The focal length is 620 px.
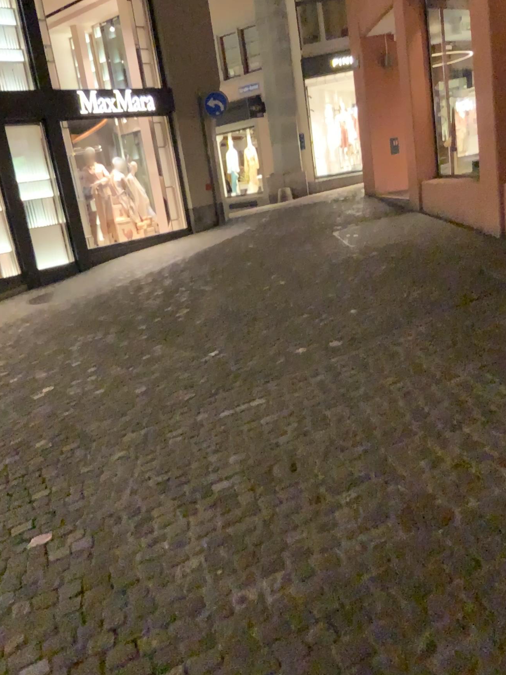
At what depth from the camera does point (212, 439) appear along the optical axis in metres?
3.51

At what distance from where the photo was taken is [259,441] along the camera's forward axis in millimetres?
3326

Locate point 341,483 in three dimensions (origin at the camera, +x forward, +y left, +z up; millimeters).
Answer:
(2713, -382, -632)

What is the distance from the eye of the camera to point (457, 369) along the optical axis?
3.59 meters

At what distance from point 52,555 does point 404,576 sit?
1.52 m

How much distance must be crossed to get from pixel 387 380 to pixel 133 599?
78.8 inches

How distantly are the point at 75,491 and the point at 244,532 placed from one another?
1173 millimetres

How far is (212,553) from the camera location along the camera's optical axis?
2423mm

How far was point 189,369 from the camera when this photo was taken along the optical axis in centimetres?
485

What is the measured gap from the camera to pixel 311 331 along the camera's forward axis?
4910 millimetres

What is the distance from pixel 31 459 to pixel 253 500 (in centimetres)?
177

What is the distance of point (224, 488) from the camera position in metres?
2.91

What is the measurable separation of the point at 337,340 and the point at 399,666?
2996mm

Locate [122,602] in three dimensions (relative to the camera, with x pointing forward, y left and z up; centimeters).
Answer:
(225, 47, -96)

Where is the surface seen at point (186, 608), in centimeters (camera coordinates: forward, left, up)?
(214, 23, -93)

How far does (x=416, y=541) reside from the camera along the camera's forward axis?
7.24 feet

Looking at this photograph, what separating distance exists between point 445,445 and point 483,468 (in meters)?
0.28

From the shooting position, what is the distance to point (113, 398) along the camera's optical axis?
4.66 m
